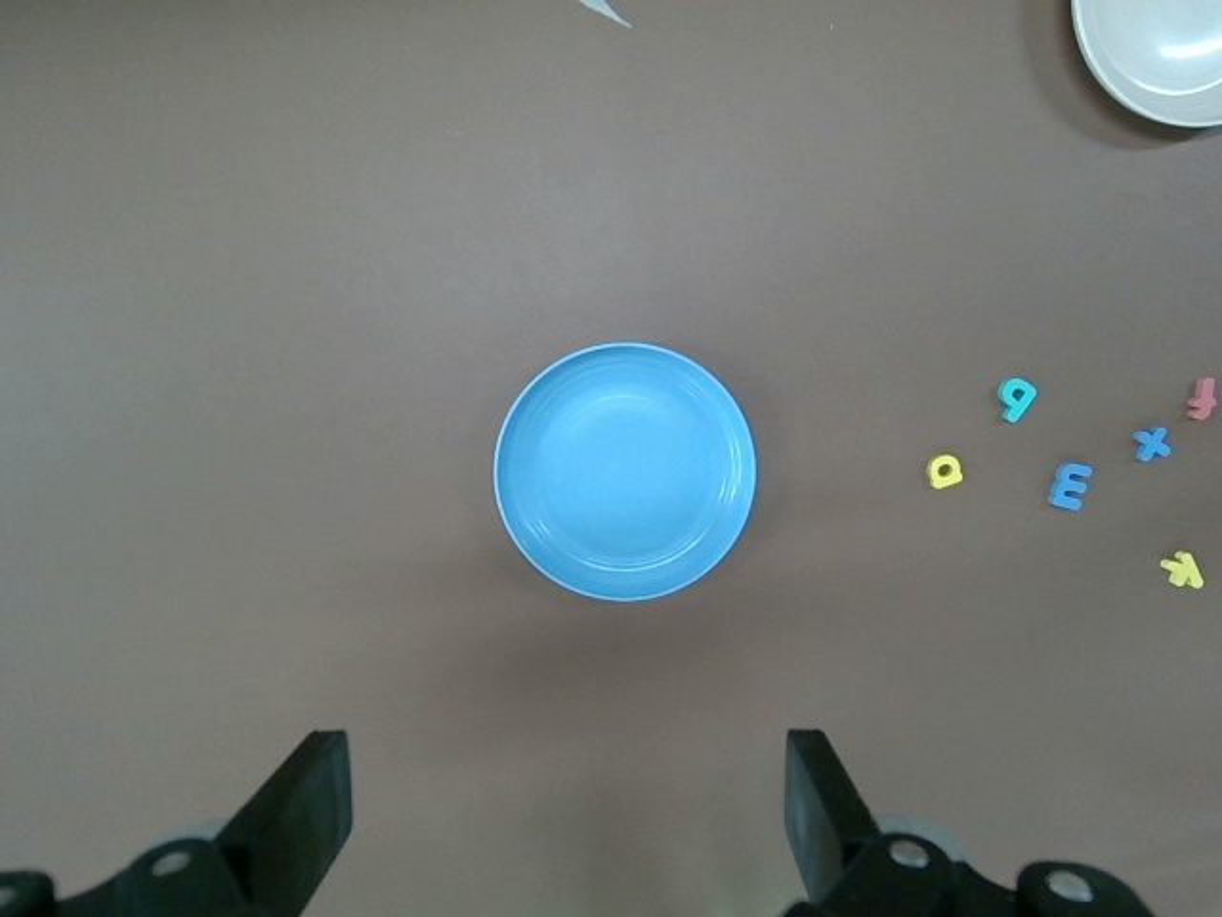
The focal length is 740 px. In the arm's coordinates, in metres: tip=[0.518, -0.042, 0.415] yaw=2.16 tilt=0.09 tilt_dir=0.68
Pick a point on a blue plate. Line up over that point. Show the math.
Blue plate: at (625, 453)
Spot straight below the gripper: (599, 453)
Gap right in the picture ≈ 0.020 m
Gap up in the picture ≈ 0.000 m
Picture right, in the arm's axes = (cos(yaw), sin(yaw)) = (cos(2.16), sin(2.16)) = (-0.556, 0.831)
Picture up, in the arm's axes = (-sin(yaw), cos(yaw)) = (-0.831, -0.556)
Move = gap right · picture right + gap up · picture up = 0.020 · (-0.556, 0.831) + 0.000 · (-0.831, -0.556) = (-0.011, 0.017) m
Goal = tip + move = (0.518, -0.042) + (-0.011, 0.017) = (0.507, -0.025) m
Length of the move = √((-0.011)² + 0.017²) = 0.02025 m
Already lined up (within 0.02 m)? 0.02025 ≥ 0.02, so no
